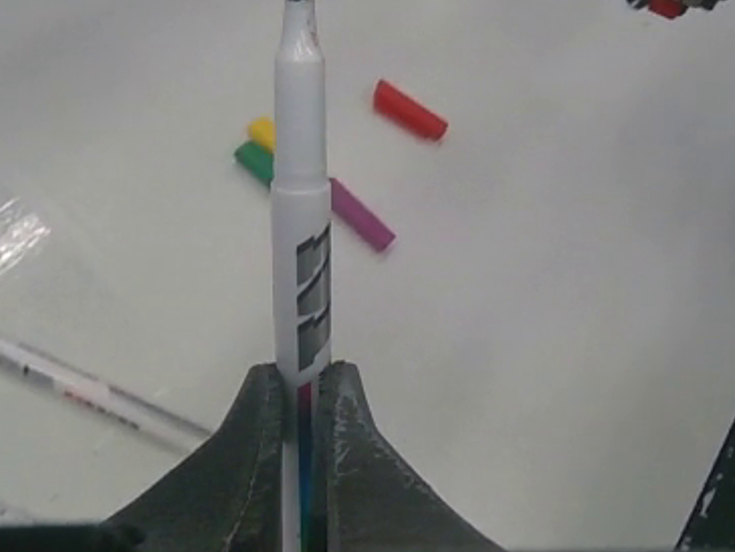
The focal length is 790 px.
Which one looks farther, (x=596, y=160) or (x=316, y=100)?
(x=596, y=160)

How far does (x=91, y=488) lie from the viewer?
27.6cm

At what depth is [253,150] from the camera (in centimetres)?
34.9

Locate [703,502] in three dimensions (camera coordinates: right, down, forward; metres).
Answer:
(0.160, 0.107, 0.378)

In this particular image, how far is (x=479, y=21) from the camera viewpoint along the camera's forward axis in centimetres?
45.3

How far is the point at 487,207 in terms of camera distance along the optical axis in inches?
15.70

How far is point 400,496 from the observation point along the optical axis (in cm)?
8.6

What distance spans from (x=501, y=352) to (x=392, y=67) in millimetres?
159

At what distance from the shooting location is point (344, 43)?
1.324ft

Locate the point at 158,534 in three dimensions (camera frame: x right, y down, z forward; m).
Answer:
(-0.020, 0.024, 0.074)

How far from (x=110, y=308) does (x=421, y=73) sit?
21.0 centimetres

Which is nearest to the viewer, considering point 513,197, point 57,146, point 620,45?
point 57,146

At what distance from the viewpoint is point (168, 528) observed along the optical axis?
76 millimetres

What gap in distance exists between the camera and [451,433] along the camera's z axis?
0.340 m

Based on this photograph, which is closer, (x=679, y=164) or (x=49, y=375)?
(x=49, y=375)

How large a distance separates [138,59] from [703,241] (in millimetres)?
324

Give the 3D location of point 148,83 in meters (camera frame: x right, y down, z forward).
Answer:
(-0.099, -0.086, 0.348)

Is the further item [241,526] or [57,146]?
[57,146]

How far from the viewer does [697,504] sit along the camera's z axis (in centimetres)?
37.9

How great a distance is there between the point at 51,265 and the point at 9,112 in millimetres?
71

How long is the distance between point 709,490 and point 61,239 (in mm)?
317

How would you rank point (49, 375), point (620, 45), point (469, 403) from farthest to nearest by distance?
point (620, 45), point (469, 403), point (49, 375)

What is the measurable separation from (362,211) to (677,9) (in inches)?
7.44
